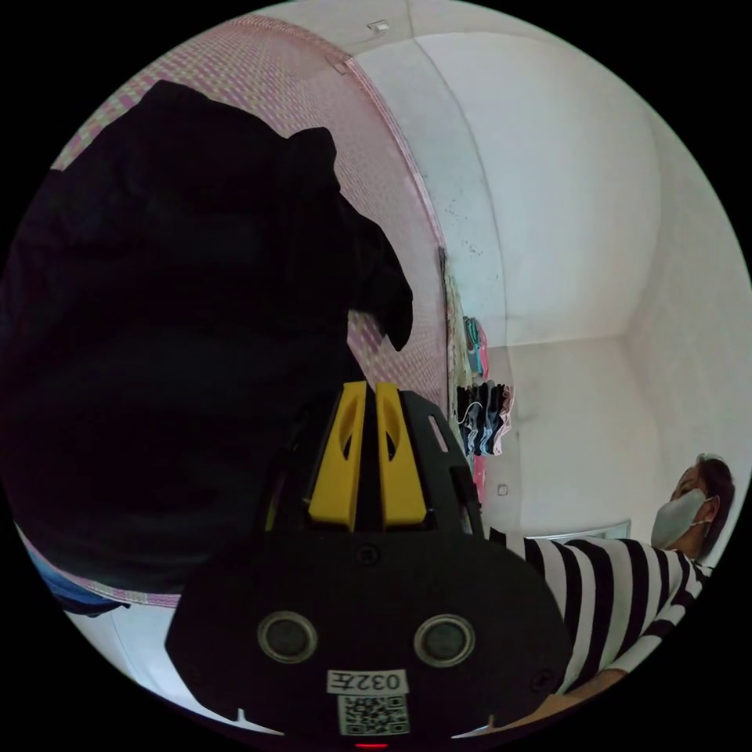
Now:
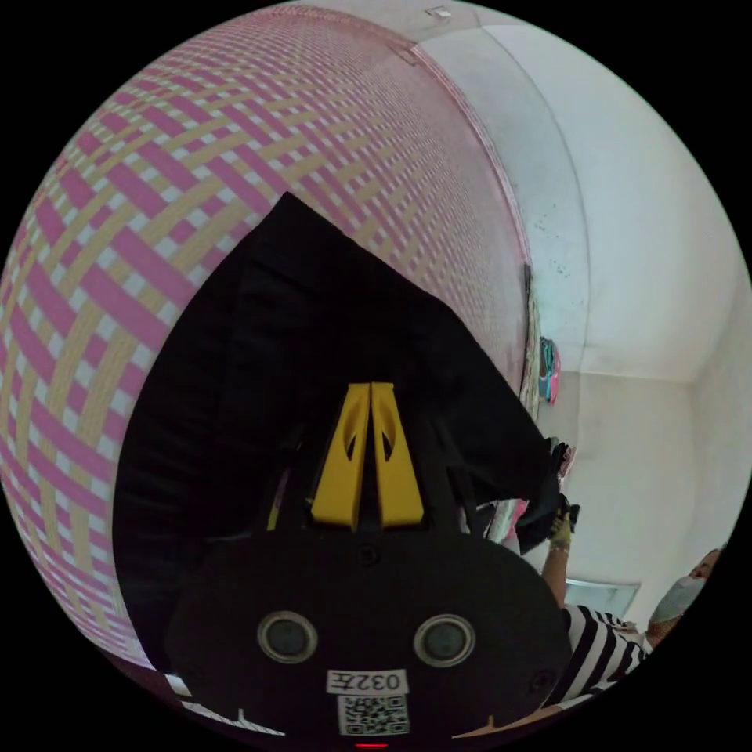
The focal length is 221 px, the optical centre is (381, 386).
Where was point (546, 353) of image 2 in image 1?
[470, 330]
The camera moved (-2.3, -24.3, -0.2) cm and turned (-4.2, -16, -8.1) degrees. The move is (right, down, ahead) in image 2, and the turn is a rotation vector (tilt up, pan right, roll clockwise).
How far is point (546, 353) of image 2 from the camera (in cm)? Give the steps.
In image 1: (470, 330)
Lens distortion: too large to triangulate
Depth ≈ 186.4 cm
